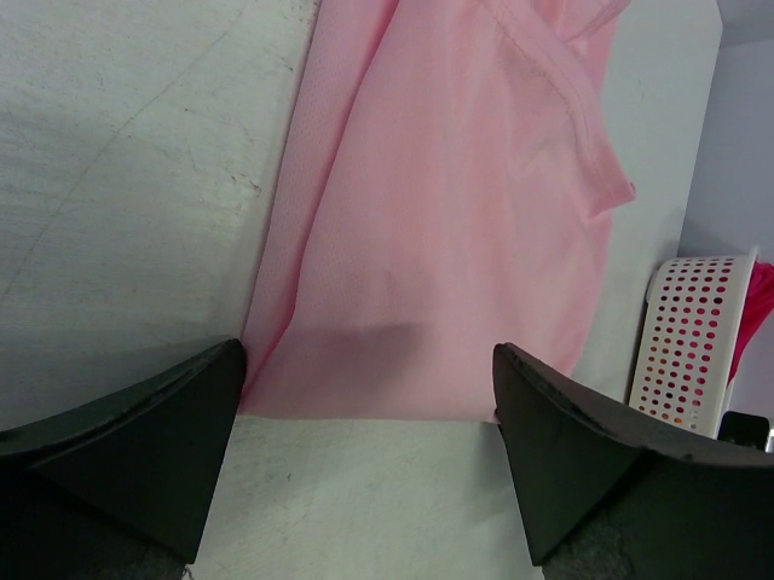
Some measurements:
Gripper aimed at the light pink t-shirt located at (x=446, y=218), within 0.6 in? no
